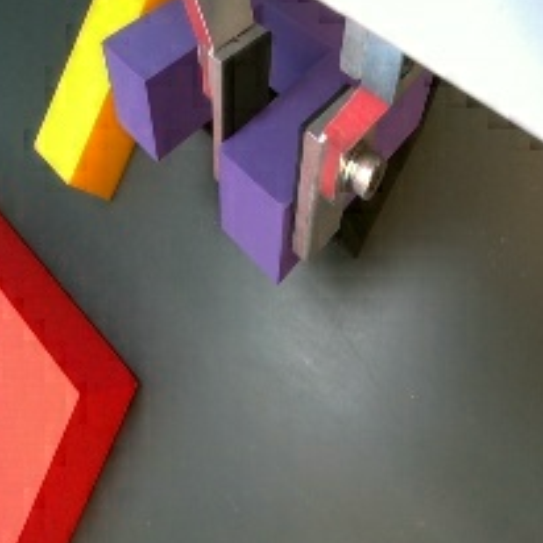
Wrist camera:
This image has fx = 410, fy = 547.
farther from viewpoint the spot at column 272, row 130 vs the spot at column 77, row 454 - The spot at column 77, row 454
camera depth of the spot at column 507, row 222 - 19.7 cm
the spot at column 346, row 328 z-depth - 21.7 cm
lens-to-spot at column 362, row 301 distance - 21.5 cm
